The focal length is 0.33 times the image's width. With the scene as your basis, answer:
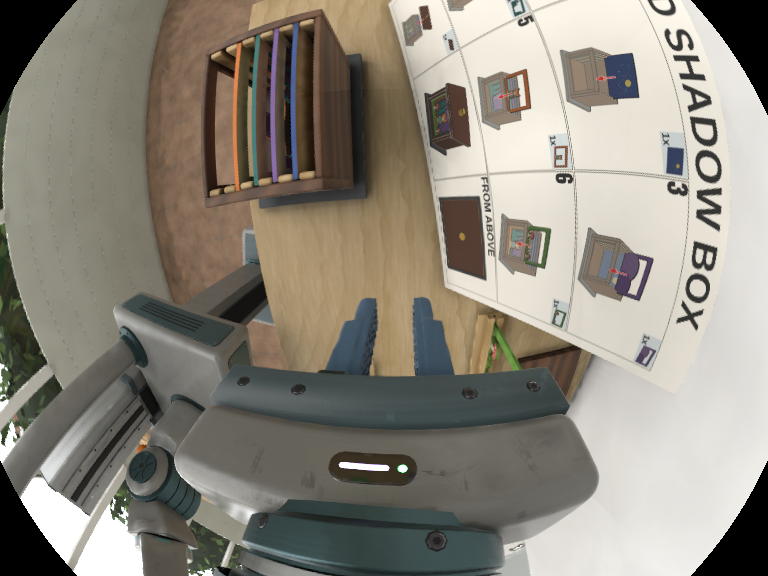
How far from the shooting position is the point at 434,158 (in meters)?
0.266

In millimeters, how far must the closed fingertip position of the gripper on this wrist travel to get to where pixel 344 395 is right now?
99

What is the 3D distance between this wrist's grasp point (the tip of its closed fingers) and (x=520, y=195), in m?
0.145

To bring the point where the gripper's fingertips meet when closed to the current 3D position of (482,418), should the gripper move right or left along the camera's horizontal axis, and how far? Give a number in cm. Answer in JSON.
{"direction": "right", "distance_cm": 1.8}

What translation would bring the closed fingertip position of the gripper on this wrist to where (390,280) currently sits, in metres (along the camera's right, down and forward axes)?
(0.002, -0.025, 0.186)

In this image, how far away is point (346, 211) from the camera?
317 millimetres

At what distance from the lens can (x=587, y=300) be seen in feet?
0.506

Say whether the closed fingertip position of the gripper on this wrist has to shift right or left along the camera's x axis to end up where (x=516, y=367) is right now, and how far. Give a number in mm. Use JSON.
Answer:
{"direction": "right", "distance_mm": 146}

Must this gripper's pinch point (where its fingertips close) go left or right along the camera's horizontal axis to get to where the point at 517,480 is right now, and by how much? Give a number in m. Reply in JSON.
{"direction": "right", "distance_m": 0.021}

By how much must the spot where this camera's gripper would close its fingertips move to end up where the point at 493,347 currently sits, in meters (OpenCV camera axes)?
(0.154, 0.072, 0.179)

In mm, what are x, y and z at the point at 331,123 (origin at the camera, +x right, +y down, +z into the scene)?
(-45, -142, 183)

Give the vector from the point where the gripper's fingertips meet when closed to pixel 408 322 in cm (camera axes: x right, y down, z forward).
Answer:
(2.9, 3.6, 21.0)

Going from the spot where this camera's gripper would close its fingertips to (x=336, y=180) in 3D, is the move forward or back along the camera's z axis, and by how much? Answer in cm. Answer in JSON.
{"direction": "forward", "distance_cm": 4.9}

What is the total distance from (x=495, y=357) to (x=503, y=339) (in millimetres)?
41

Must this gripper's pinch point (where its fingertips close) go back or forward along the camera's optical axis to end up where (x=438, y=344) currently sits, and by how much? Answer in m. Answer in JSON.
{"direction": "back", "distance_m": 0.054}

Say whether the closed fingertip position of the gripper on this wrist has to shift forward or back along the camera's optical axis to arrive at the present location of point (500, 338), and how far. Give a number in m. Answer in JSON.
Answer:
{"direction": "forward", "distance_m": 0.152}

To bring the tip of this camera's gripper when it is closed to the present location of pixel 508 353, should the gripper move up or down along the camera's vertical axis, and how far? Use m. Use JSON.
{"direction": "down", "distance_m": 0.067}

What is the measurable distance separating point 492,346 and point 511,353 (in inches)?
2.77

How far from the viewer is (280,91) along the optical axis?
156 mm
